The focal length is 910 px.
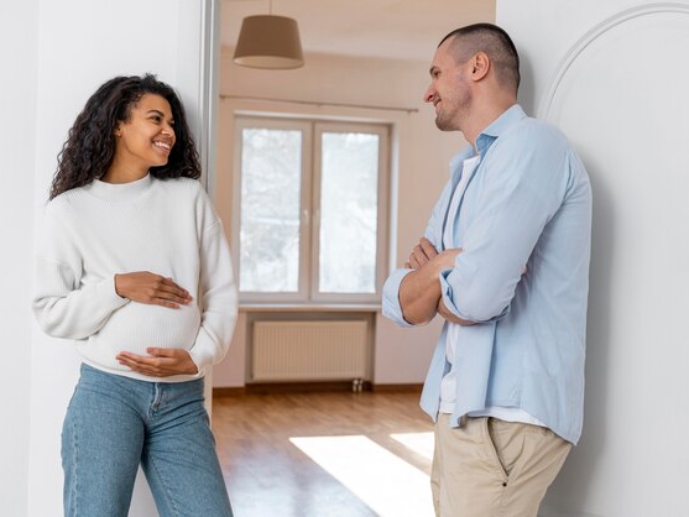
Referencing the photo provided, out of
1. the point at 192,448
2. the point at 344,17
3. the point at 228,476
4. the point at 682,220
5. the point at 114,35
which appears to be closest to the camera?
the point at 682,220

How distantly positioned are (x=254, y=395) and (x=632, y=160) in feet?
21.1

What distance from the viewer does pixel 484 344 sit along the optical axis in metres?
1.57

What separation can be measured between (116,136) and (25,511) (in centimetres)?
110

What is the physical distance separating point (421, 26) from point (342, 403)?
9.89 feet

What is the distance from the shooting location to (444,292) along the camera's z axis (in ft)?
5.09

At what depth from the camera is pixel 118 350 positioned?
81.4 inches

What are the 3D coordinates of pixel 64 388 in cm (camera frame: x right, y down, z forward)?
(-77, 36, 251)

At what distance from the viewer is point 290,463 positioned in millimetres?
5253

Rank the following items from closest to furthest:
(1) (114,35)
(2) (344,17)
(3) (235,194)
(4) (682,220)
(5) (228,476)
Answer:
(4) (682,220) → (1) (114,35) → (5) (228,476) → (2) (344,17) → (3) (235,194)

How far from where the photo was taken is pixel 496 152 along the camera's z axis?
1.55 meters

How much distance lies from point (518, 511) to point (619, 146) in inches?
25.5

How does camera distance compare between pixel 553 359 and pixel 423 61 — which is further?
pixel 423 61

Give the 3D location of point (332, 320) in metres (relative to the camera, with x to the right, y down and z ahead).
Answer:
(-0.11, 0.54, 7.92)

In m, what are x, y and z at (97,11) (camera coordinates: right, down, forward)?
(-0.68, -0.68, 2.50)

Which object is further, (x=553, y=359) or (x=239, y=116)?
(x=239, y=116)

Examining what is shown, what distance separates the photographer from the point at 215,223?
231 centimetres

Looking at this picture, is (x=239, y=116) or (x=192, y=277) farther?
(x=239, y=116)

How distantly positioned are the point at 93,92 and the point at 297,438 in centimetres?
384

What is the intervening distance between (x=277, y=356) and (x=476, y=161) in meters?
6.19

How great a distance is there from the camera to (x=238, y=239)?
25.3ft

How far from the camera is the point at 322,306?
7804 mm

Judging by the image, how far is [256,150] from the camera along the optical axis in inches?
310
